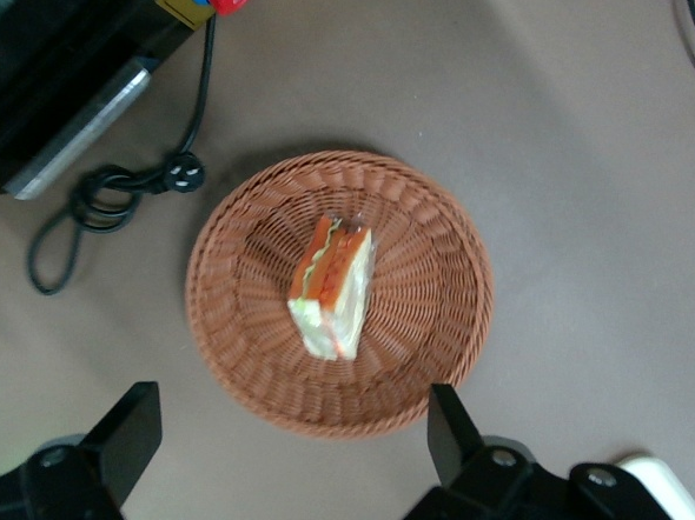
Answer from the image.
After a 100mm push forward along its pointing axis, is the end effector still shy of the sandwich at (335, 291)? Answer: yes
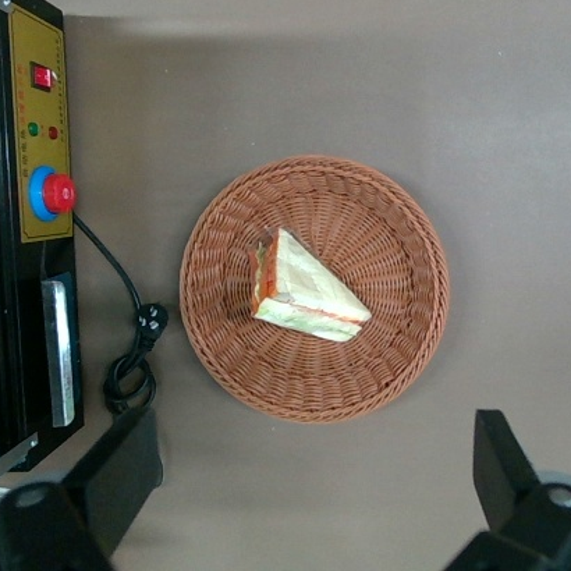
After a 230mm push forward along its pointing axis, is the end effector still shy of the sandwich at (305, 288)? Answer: yes
